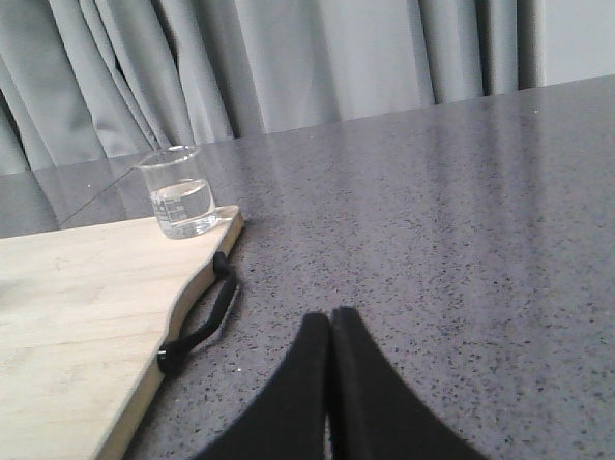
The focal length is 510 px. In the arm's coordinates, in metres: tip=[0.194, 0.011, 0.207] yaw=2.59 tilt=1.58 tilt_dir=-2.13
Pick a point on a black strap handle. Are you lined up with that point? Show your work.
Black strap handle: at (221, 306)
Where the gripper would land, going straight down: below the image
Error right in the image ≈ -0.080 m
Error up in the image ≈ 0.156 m
Image right, in the arm's axes = (cos(yaw), sin(yaw)) = (cos(2.59), sin(2.59)) = (-0.852, 0.524)
Image up, in the arm's axes = (-sin(yaw), cos(yaw)) = (-0.524, -0.852)
Move = error right × image right + error up × image up = -0.080 × (-0.852, 0.524) + 0.156 × (-0.524, -0.852) = (-0.014, -0.175) m
Target = tip + move = (0.194, 0.011) + (-0.014, -0.175) = (0.180, -0.164) m
Length of the move = √((-0.014)² + (-0.175)²) = 0.176 m
Lined up (within 0.02 m)? 0.176 ≥ 0.02, so no
